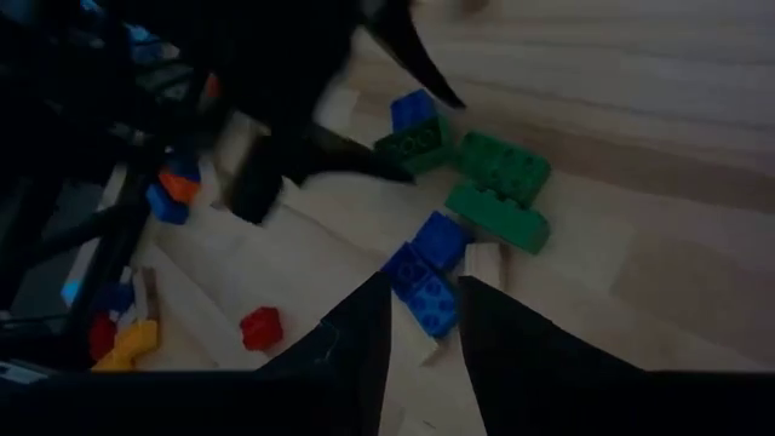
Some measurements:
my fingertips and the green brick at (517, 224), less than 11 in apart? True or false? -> True.
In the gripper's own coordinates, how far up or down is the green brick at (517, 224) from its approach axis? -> Down by 1.3 in.
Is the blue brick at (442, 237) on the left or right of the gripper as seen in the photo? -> Right.
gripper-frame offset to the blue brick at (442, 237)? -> Right by 1.0 in, down by 2.2 in and forward by 6.4 in.
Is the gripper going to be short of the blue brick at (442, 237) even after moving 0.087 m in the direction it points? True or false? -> True.
